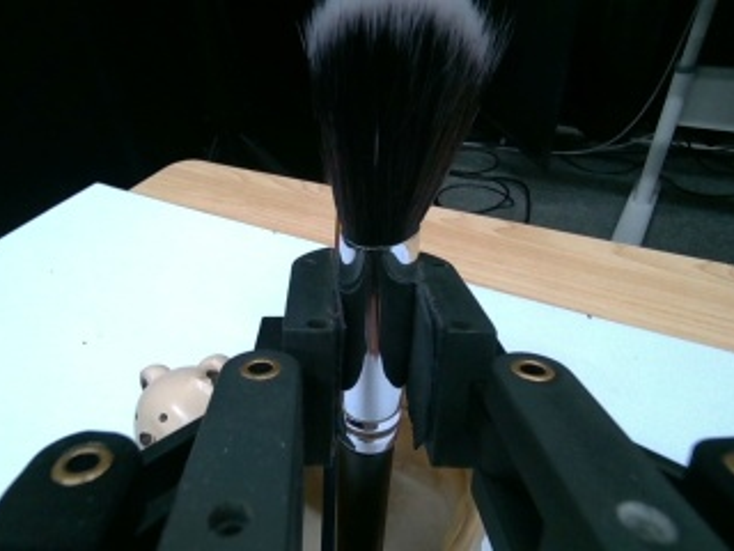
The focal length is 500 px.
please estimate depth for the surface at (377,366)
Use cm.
Its depth is about 9.0 cm.
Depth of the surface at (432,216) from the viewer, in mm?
The camera is 378 mm from the surface at (432,216).
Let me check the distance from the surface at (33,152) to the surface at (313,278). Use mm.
The distance is about 1107 mm.
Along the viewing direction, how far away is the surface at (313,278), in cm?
8.8 cm from the camera.
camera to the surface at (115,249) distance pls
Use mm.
I'd say 338 mm.
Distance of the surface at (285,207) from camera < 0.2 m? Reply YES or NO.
NO
